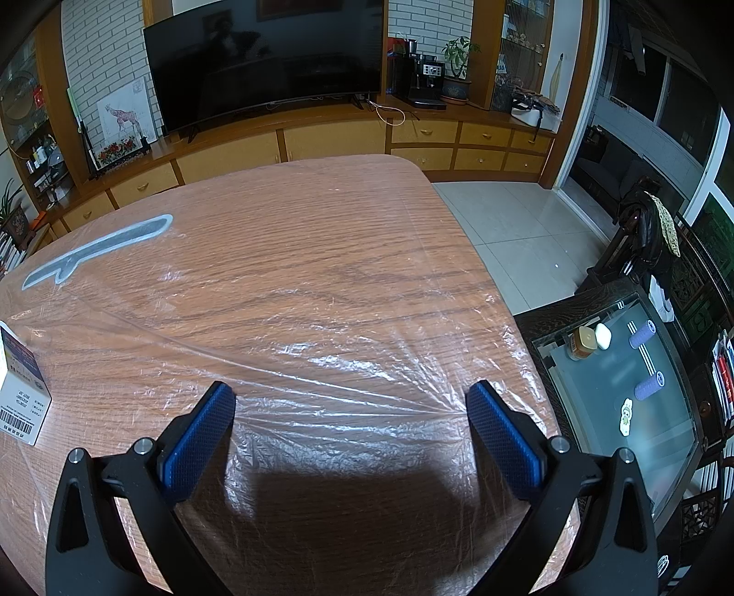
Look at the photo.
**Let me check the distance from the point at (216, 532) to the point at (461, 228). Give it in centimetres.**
I'd say 22.1 centimetres.

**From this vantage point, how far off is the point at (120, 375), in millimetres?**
117 millimetres from the camera.

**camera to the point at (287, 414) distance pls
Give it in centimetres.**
That's 11.2 centimetres.

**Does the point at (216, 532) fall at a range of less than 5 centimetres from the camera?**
nope

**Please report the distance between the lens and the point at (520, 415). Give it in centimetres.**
Somewhere near 8.0 centimetres.

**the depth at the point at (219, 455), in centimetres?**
The point at (219, 455) sits about 9.9 centimetres away.

